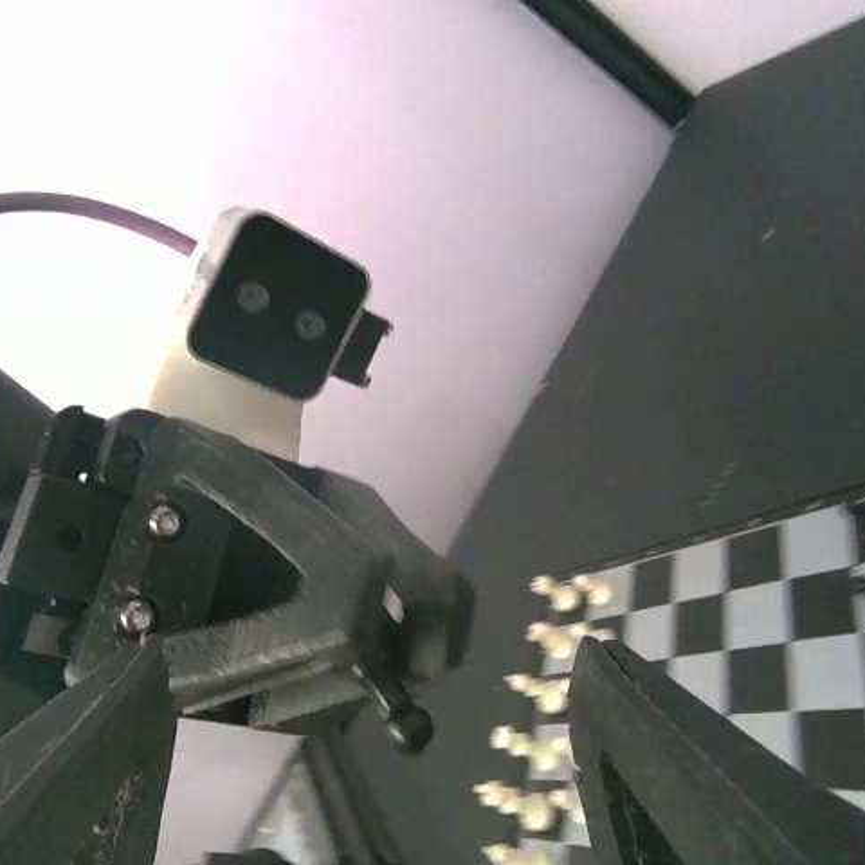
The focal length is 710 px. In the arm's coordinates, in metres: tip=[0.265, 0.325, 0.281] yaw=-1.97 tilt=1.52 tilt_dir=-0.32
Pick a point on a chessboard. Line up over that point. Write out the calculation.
Chessboard: at (757, 620)
Spot straight below the gripper: right of the image
Gap right in the image ≈ -0.043 m
Gap up in the image ≈ 0.181 m
Image right, in the arm's axes = (cos(yaw), sin(yaw)) = (cos(-1.97), sin(-1.97)) = (-0.389, -0.921)
Image up, in the arm's axes = (-sin(yaw), cos(yaw)) = (0.921, -0.389)
Move = gap right × image right + gap up × image up = -0.043 × (-0.389, -0.921) + 0.181 × (0.921, -0.389) = (0.183, -0.031) m
Goal = tip + move = (0.265, 0.325) + (0.183, -0.031) = (0.448, 0.294) m
Distance to move = √(0.183² + (-0.031)²) = 0.186 m
Lined up before moving (within 0.02 m)? 0.186 ≥ 0.02, so no
